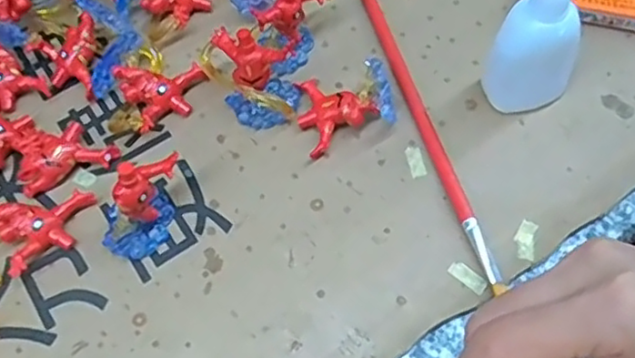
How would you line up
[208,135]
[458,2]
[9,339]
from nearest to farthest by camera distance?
[9,339] < [208,135] < [458,2]

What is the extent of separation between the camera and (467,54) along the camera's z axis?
36.0 cm

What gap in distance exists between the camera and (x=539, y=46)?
29.5 cm

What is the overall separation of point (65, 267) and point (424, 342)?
0.571 ft

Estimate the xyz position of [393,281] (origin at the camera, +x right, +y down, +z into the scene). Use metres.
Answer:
(0.036, 0.048, 0.301)

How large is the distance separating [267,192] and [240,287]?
0.166 ft

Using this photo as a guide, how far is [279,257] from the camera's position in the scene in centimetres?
30.8

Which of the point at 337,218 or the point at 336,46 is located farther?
the point at 336,46

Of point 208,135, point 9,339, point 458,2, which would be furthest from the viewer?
point 458,2

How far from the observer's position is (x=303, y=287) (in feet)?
0.986

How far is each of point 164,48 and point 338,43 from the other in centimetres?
10.0

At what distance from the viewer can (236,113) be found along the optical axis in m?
0.346

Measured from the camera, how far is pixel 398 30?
0.369 m

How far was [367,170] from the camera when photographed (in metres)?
0.328

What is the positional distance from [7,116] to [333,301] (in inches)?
8.02

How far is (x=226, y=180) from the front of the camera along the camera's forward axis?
33.0 cm

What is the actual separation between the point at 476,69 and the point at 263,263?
157 mm

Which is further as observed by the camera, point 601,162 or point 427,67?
point 427,67

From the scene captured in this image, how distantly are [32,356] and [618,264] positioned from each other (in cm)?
24.6

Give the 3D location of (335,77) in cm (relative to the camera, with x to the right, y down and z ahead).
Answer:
(1.0, -5.6, 35.7)

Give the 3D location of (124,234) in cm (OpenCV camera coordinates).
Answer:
(-9.3, 2.7, 31.3)

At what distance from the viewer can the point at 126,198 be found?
11.19 inches
